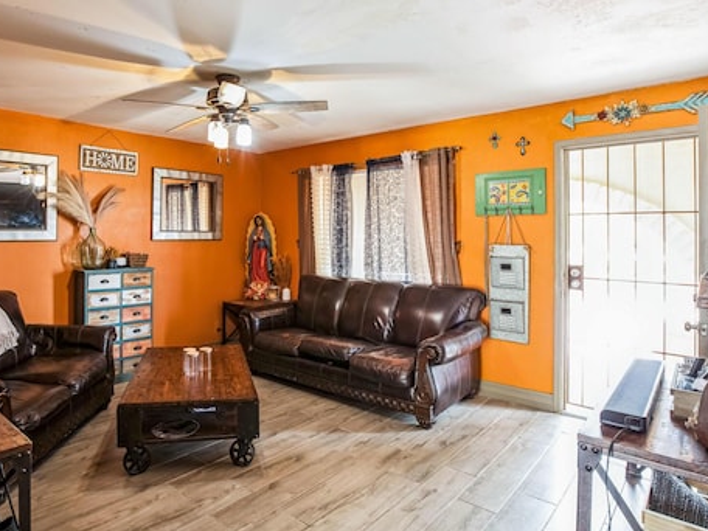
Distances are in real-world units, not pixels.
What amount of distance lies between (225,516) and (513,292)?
2835 millimetres

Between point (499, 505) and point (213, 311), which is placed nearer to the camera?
point (499, 505)

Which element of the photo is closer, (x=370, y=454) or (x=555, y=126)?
(x=370, y=454)

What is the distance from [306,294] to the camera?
4792mm

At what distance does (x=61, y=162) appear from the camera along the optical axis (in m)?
3.82

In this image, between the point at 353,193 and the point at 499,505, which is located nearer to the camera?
the point at 499,505

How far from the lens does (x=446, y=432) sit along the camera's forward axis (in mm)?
3339

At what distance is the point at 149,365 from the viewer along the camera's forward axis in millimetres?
3115

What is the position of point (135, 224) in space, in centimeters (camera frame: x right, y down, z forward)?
(-228, -43, 444)

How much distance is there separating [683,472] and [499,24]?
2001 mm

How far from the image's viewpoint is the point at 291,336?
13.8ft

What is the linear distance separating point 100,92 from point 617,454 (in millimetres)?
3612

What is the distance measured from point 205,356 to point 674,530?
2.72 metres

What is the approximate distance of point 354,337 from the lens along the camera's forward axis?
4356 mm

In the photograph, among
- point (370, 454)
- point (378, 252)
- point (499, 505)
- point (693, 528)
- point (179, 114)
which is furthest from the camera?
point (378, 252)

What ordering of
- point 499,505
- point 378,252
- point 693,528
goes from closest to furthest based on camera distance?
point 693,528, point 499,505, point 378,252

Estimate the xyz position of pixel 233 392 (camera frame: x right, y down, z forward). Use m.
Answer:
(-0.73, 0.76, 2.68)

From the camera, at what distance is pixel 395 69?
2.86 m

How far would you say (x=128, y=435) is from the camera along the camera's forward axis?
2457mm

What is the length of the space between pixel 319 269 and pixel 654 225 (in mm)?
3068

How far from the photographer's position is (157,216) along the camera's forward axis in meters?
4.61

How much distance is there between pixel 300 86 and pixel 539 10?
154 centimetres

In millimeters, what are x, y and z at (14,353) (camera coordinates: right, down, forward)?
(-2457, 637, 3027)
